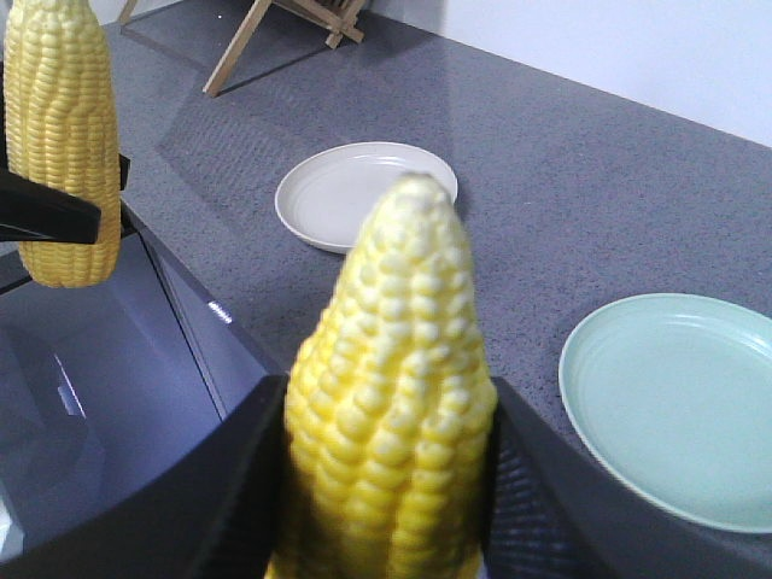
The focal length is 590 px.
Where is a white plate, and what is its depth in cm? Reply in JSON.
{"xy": [326, 198], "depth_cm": 70.5}
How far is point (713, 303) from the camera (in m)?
0.506
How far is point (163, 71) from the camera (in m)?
1.008
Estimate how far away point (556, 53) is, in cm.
90.2
